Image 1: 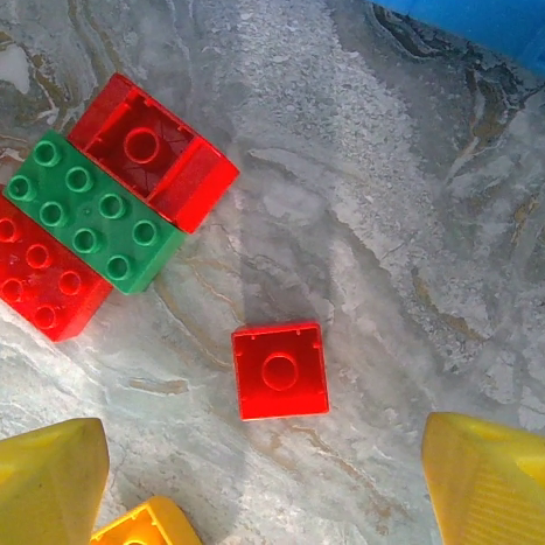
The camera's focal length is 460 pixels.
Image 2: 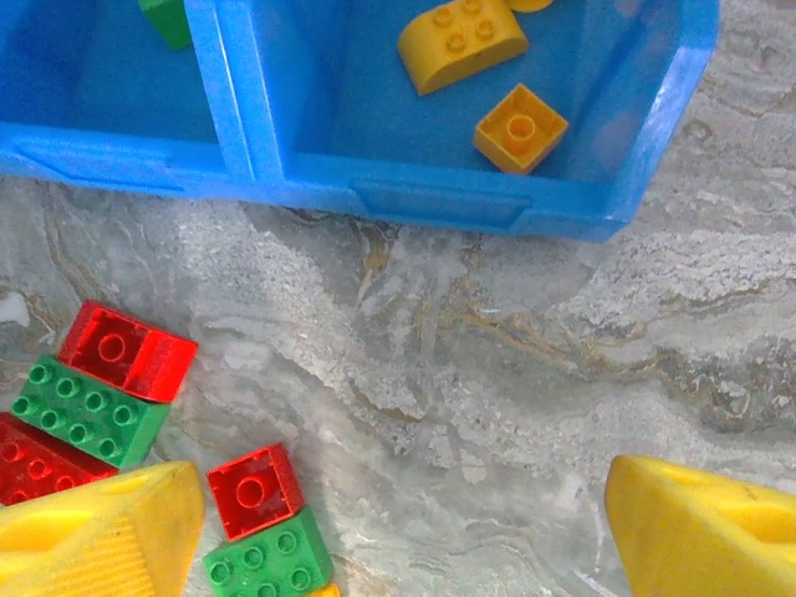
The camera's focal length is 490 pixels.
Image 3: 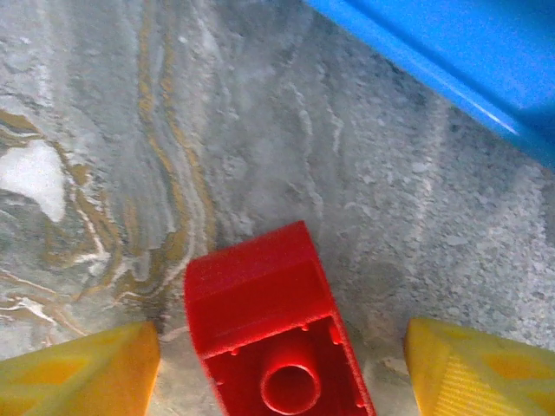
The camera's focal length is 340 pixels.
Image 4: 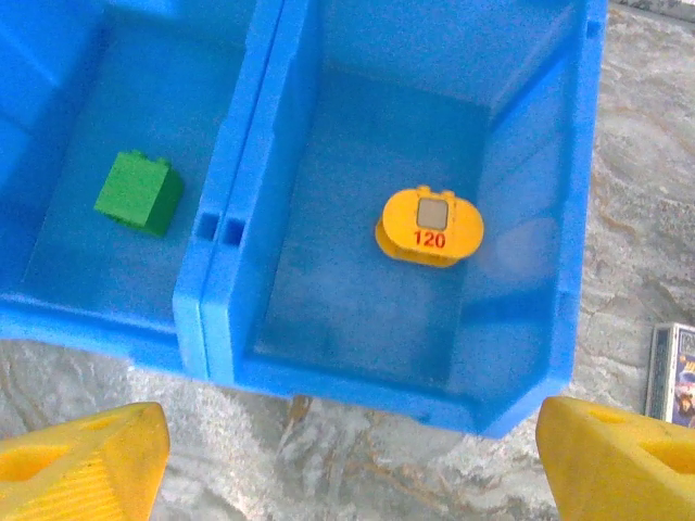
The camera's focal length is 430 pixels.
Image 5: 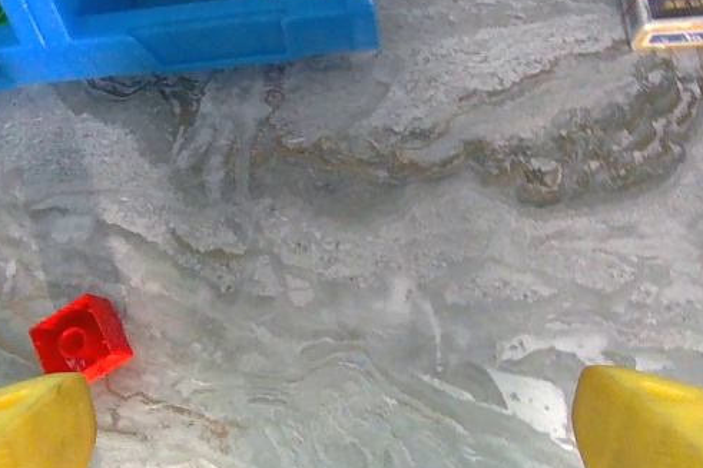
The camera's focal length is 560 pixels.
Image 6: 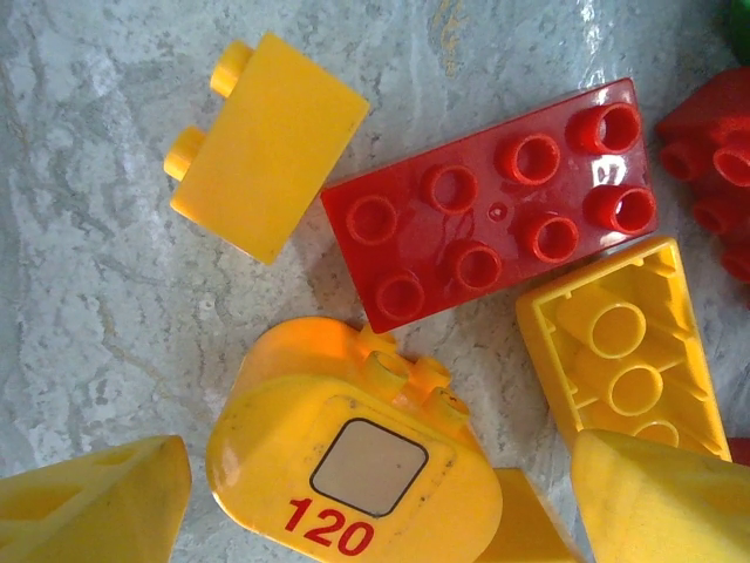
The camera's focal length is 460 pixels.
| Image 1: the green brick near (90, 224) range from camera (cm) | 17.0 |
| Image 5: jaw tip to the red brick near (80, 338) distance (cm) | 19.4 |
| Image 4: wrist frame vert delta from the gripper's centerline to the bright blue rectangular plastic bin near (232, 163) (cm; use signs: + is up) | 3.4 |
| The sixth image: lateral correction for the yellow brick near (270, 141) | left |
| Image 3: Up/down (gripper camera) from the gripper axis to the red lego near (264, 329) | up |
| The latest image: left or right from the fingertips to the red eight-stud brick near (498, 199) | right |
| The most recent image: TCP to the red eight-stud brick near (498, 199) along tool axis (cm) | 1.6 |
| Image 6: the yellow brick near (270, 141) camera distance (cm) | 7.2 |
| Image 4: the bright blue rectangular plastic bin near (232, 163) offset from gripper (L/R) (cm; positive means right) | -4.9 |
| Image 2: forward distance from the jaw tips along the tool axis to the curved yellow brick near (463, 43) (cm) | 20.0 |
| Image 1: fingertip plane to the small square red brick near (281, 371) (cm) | 6.2 |
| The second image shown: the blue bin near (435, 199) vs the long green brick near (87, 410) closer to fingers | blue bin |
